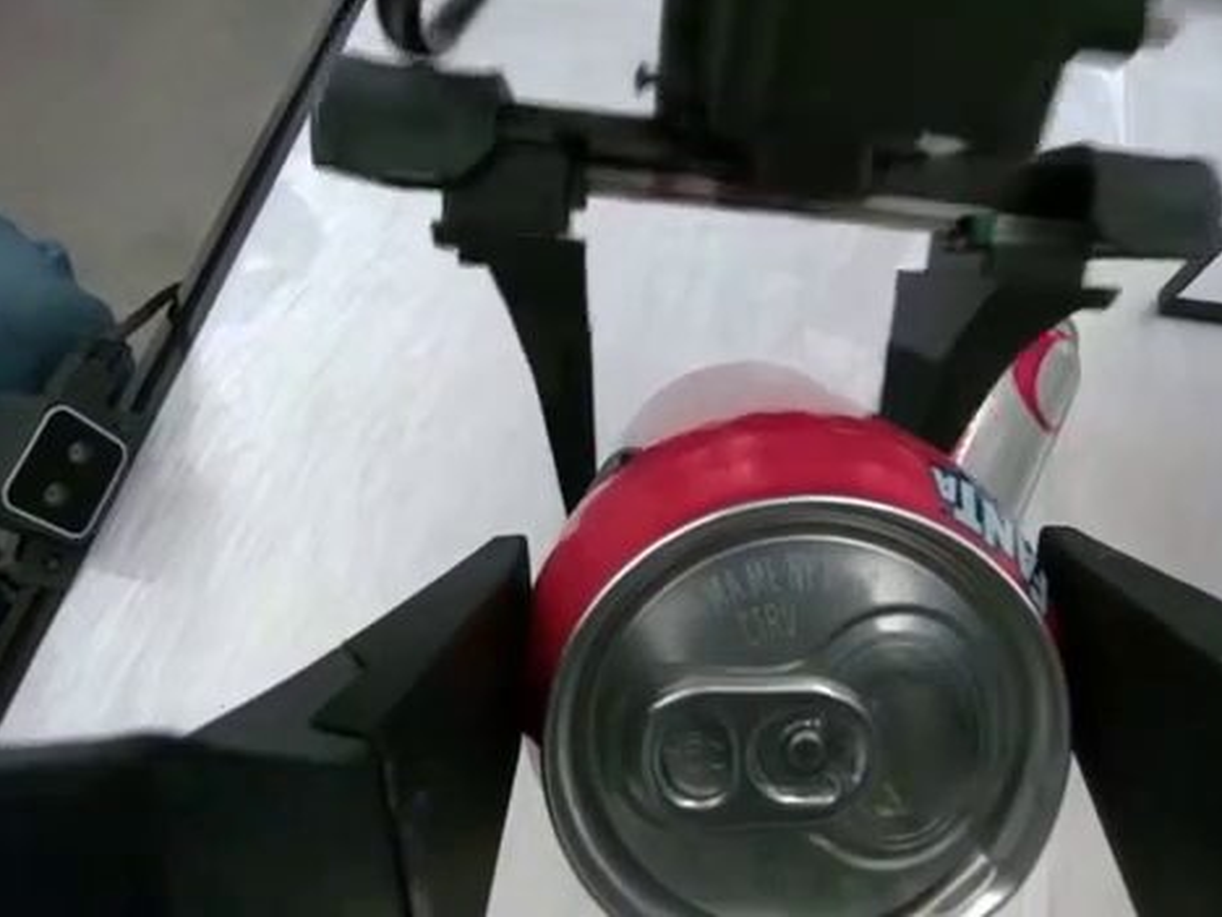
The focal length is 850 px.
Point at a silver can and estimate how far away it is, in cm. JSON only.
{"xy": [1014, 429], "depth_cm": 30.6}
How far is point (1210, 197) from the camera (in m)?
0.170
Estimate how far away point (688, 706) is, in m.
0.085
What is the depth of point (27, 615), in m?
0.335
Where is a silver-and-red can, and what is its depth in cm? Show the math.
Location: (800, 732)
Edges: (533, 641), (1048, 641)
Span in the image = 1048 - 533 = 515 px
Actual span ≈ 5.4 cm
Distance = focal length × actual span / span in the image = 850 × 5.4 / 515 = 8.9 cm
